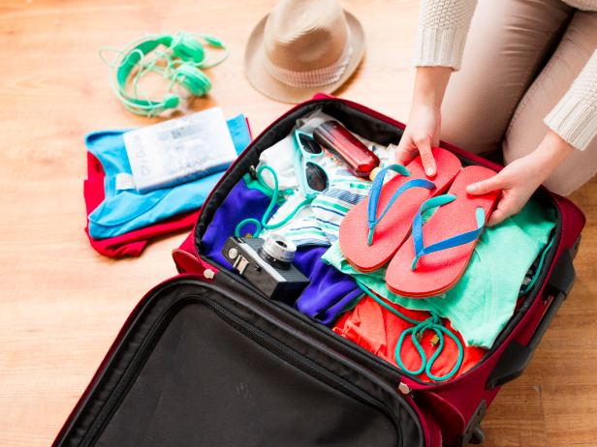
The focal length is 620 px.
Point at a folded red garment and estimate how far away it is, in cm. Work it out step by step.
Position in the image: (390, 331)
Edge pixels: (341, 317), (475, 364)
Size in pixels = √((475 − 341)² + (364 − 317)²) = 142 px
Physical size ≈ 21.3 cm
Depth = focal length × physical size / size in pixels = 620 × 21.3 / 142 = 93.0 cm
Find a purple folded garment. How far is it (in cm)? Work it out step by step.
Position in the image: (307, 258)
Edge pixels: (218, 208), (352, 307)
Size in pixels = √((352 − 218)² + (307 − 208)²) = 167 px
Physical size ≈ 26.6 cm
Depth = focal length × physical size / size in pixels = 620 × 26.6 / 167 = 98.8 cm
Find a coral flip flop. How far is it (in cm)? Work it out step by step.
Position in the image: (442, 239)
Edge pixels: (404, 295), (488, 169)
Size in pixels = √((488 − 404)² + (295 − 169)²) = 151 px
Physical size ≈ 23.3 cm
Depth = focal length × physical size / size in pixels = 620 × 23.3 / 151 = 95.7 cm
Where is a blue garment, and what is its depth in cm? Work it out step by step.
Position in the image: (146, 203)
Edge pixels: (88, 217), (249, 143)
Size in pixels = √((249 − 88)² + (217 − 143)²) = 177 px
Physical size ≈ 35.7 cm
Depth = focal length × physical size / size in pixels = 620 × 35.7 / 177 = 125.1 cm
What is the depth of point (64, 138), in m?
1.390
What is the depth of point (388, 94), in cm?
141.0
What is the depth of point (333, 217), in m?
1.048
